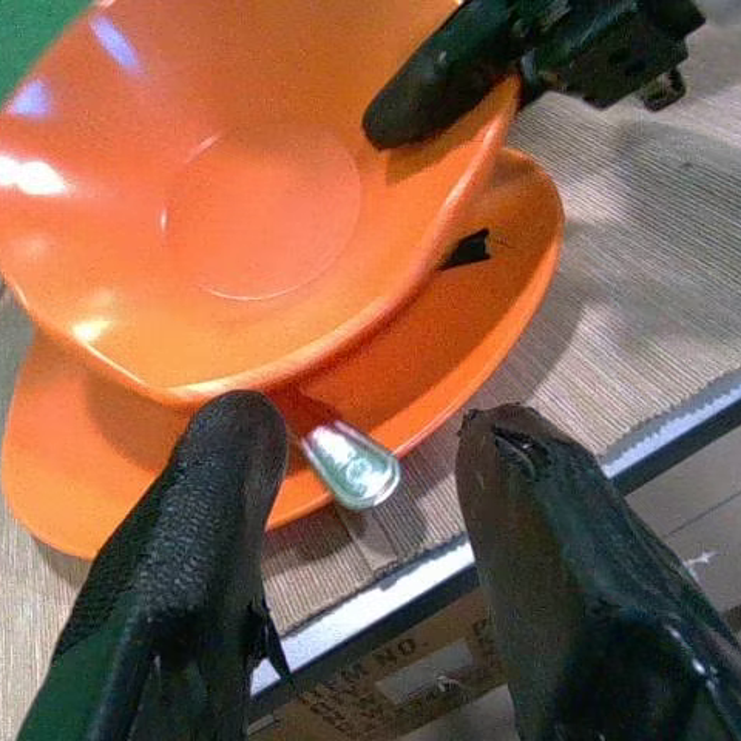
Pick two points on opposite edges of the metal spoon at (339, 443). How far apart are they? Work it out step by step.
Physical size ~ 1.8 cm
Edges: (316, 474), (353, 426)
Size in the image = sqrt((353 - 316)**2 + (474 - 426)**2) = 61 px
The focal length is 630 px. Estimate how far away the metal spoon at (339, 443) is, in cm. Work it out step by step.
Depth = focal length * physical size / size in the image = 630 * 1.8 / 61 = 18.6 cm
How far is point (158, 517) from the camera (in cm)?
6.6
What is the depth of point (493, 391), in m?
0.194
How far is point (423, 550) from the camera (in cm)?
17.3
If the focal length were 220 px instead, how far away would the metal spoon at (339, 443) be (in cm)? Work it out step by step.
Depth = focal length * physical size / size in the image = 220 * 1.8 / 61 = 6.5 cm
